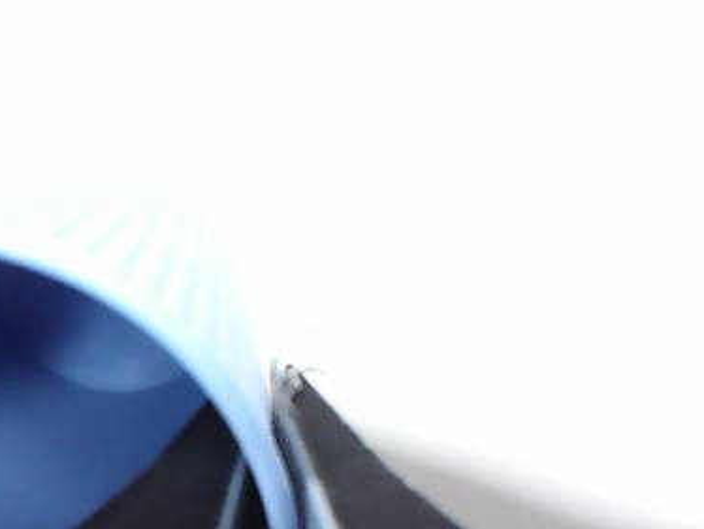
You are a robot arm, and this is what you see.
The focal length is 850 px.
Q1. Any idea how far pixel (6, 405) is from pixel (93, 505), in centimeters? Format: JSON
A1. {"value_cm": 3.0}

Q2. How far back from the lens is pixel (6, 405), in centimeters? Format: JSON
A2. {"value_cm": 17.2}

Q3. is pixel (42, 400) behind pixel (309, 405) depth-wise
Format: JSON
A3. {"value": true}

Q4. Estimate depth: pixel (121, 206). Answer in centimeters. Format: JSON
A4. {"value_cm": 14.5}

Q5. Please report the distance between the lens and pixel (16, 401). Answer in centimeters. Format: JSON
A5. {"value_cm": 17.4}

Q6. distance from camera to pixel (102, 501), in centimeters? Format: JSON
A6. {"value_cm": 16.2}

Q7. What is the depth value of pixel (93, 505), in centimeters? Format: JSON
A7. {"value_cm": 16.1}

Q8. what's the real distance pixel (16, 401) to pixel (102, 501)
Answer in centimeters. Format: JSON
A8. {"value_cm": 3.1}

